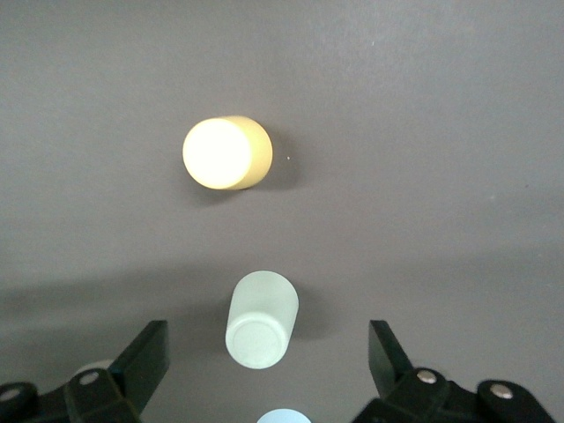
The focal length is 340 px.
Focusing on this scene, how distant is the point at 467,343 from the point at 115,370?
15.73 inches

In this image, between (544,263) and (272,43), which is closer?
(272,43)

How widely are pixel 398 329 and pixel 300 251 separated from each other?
14.7 cm

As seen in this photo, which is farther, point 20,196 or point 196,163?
point 20,196

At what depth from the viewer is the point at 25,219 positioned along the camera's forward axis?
375 mm

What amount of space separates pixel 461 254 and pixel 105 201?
1.293 feet

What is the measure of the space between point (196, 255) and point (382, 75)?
273 mm

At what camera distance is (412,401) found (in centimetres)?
9.4

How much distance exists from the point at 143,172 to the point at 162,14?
15.8 centimetres

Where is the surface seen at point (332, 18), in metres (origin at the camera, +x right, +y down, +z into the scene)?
(0.047, -0.190, 0.331)

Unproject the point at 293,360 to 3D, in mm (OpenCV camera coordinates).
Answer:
(10, 175, 402)

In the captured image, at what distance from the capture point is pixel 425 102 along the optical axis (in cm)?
34.4

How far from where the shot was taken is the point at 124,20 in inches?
13.18

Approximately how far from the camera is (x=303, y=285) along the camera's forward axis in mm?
383

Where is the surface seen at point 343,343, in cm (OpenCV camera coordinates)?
(6.8, 15.2, 39.6)

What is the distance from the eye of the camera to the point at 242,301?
33.0cm

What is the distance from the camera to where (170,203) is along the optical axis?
0.369 meters

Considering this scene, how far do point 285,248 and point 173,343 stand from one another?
0.577 feet

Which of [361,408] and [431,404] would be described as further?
[361,408]

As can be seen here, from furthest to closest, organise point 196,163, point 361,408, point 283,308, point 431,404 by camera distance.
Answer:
point 361,408 > point 283,308 > point 196,163 > point 431,404

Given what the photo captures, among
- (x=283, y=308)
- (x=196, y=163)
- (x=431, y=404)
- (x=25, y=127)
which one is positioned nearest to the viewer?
(x=431, y=404)

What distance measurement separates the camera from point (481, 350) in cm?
39.4

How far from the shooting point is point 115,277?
386mm
